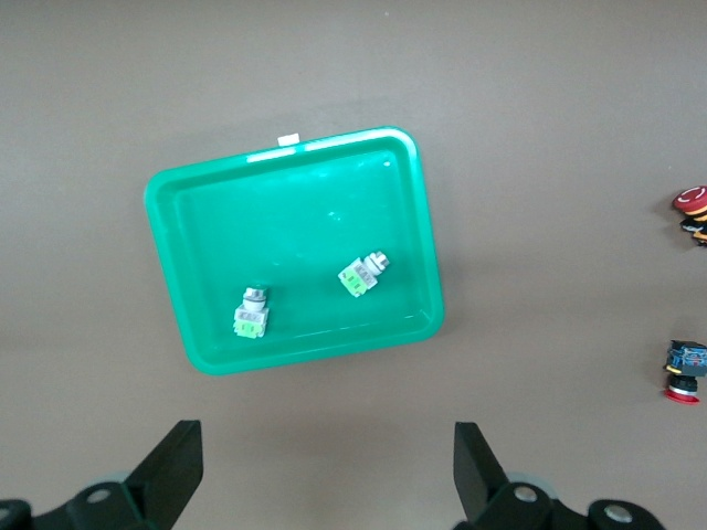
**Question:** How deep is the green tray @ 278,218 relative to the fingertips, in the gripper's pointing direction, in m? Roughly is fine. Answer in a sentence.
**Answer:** Moving straight along its axis, the tool tip reaches the level of the green tray @ 278,218 after 0.39 meters.

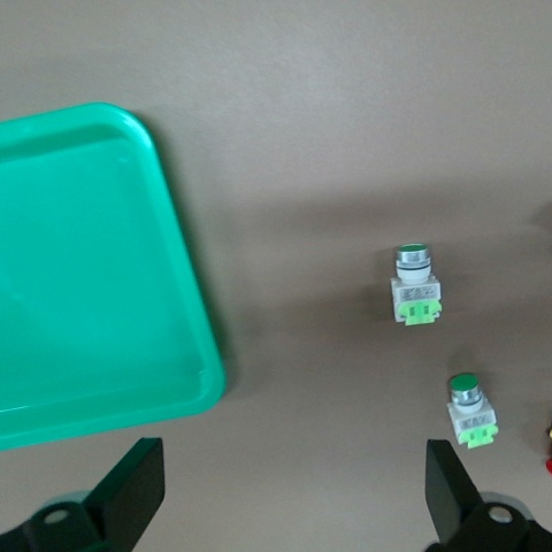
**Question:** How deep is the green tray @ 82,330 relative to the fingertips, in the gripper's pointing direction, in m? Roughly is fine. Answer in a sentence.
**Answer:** Moving straight along its axis, the tool tip reaches the level of the green tray @ 82,330 after 0.24 meters.

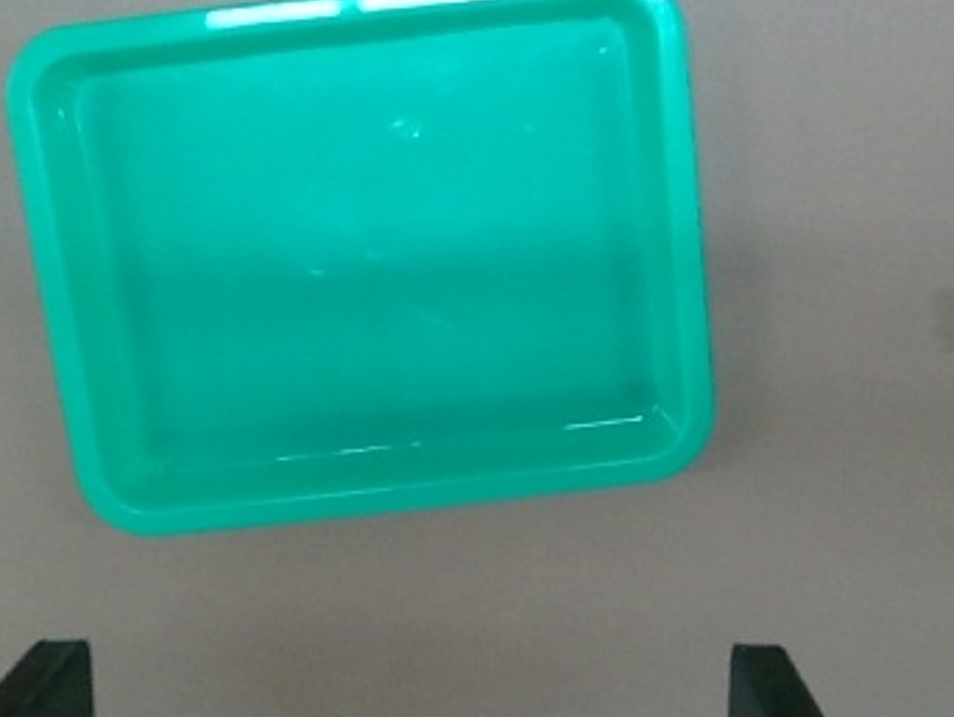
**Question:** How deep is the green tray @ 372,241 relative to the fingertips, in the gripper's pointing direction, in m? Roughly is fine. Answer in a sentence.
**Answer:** Moving straight along its axis, the tool tip reaches the level of the green tray @ 372,241 after 0.41 meters.

